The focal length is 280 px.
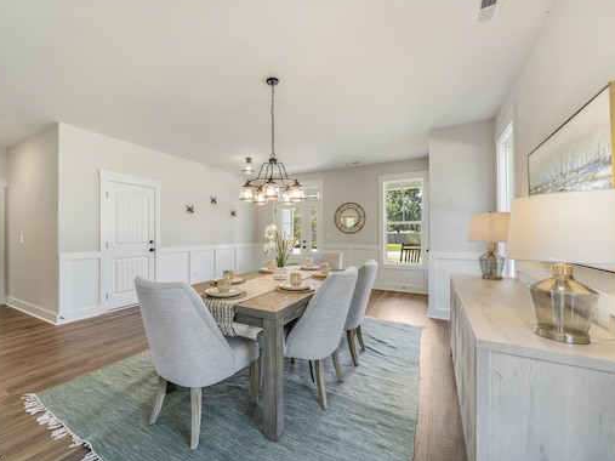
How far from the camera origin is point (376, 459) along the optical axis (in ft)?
5.14

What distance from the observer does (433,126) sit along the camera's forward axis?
3874 mm

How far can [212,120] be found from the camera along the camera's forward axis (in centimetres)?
332

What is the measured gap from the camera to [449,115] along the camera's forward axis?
353 cm

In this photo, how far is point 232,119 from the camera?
3.30 metres

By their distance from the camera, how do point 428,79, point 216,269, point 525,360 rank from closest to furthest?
point 525,360
point 428,79
point 216,269

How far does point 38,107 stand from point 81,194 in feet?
3.67

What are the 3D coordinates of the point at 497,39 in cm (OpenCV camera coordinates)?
(131, -134, 214)

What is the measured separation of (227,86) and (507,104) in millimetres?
2705

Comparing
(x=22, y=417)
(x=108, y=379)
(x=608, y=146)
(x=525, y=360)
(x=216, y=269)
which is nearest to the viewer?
(x=525, y=360)

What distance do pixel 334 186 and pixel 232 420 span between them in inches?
199

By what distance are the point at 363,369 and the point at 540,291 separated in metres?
1.68

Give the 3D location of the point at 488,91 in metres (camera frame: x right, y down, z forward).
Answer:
(1.71, -1.34, 2.94)

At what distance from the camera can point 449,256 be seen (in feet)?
12.8

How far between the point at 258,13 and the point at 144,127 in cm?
254

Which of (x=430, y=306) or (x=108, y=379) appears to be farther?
(x=430, y=306)

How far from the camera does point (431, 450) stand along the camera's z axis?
1667mm

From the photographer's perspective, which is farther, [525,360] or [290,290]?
[290,290]

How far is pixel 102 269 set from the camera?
372 centimetres

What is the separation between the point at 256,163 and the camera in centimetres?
538

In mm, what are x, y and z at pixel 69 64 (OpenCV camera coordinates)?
(-1930, -1340, 2082)

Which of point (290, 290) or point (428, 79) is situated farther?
point (428, 79)

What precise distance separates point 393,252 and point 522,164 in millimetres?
3487
